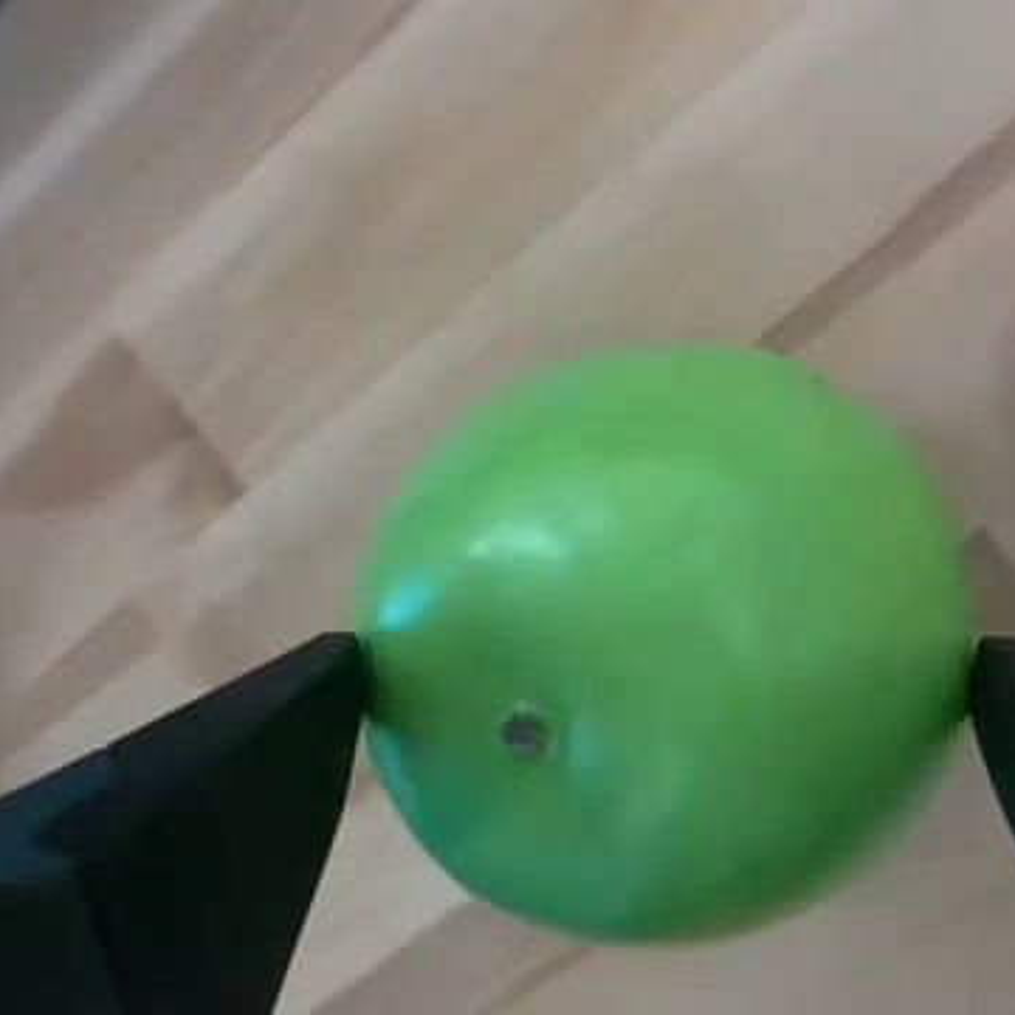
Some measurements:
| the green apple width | 6.8 cm |
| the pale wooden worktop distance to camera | 16.0 cm |
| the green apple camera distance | 9.3 cm |
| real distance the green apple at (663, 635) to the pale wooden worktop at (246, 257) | 11.2 cm |
